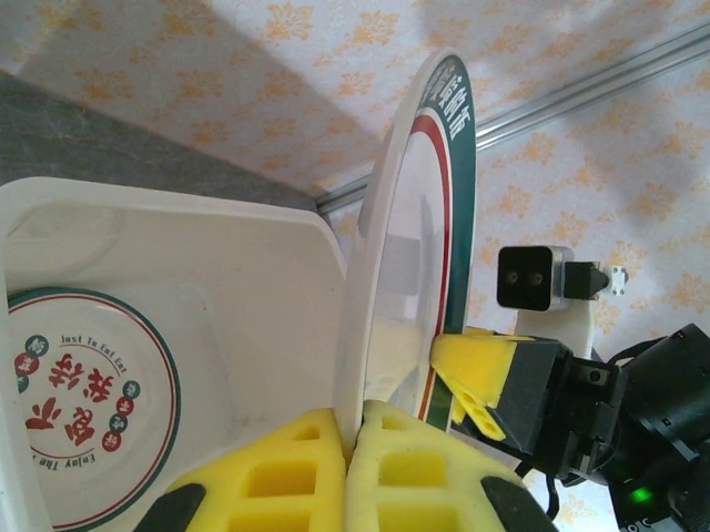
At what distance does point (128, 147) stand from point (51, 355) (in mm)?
257

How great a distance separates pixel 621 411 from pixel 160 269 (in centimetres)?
39.2

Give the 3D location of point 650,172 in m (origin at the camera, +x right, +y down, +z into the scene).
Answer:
(0.452, -0.142, 0.649)

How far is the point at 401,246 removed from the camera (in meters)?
0.155

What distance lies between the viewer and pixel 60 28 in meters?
0.368

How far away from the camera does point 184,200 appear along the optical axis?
0.950ft

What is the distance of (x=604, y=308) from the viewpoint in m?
0.670

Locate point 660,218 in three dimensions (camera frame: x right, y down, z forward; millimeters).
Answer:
(462, -72, 642)

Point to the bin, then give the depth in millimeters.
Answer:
[222,277], 497 millimeters

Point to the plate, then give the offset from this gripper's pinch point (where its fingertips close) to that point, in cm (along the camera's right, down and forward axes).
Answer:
(427,211), offset (2.9, -5.6, 7.6)

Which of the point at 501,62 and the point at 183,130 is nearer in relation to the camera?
the point at 183,130

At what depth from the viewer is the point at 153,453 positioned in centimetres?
37.0

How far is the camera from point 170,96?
48.3 centimetres

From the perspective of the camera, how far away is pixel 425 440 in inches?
2.90

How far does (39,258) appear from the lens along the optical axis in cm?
28.3

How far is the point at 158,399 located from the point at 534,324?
32.7 cm

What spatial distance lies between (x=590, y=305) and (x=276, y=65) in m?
0.402

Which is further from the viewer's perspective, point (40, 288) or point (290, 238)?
point (290, 238)

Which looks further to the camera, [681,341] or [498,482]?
[681,341]
